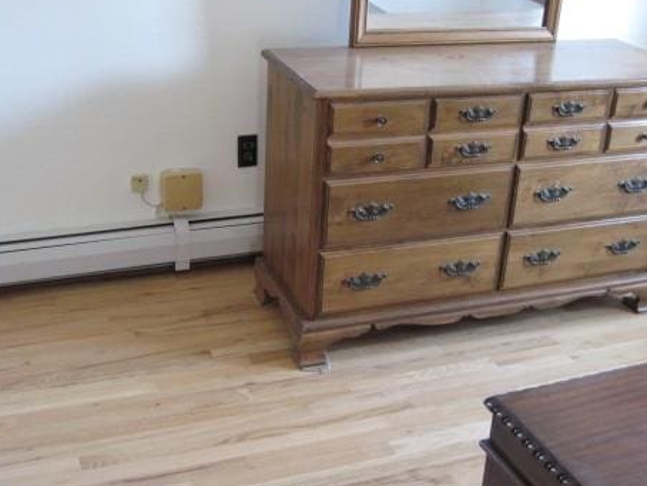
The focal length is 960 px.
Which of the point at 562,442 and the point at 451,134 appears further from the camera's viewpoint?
the point at 451,134

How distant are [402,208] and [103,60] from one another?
1002 millimetres

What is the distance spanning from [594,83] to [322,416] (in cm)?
121

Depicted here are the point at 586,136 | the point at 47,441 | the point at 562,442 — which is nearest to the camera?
the point at 562,442

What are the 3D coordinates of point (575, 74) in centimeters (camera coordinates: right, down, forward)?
(72, -48, 277)

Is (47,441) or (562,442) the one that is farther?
(47,441)

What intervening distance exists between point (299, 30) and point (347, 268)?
84cm

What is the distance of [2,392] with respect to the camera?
8.33 feet

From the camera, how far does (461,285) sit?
9.28 ft

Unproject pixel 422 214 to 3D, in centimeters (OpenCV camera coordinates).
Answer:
(28, -8, 268)

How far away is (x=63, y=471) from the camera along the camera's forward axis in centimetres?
226

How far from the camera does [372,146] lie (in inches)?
100

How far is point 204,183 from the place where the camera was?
10.3 ft

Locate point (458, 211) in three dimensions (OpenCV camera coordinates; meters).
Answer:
(0.38, -0.09, 2.72)

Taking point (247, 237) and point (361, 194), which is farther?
point (247, 237)

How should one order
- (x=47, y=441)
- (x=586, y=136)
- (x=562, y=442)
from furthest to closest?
(x=586, y=136) → (x=47, y=441) → (x=562, y=442)

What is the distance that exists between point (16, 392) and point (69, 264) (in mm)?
601

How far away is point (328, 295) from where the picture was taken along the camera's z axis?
2.67 metres

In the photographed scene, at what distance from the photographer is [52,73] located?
2.82m

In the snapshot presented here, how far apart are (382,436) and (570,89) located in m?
1.11

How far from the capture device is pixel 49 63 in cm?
281

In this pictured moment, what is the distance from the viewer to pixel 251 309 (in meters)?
3.01

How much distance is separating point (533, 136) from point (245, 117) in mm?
931
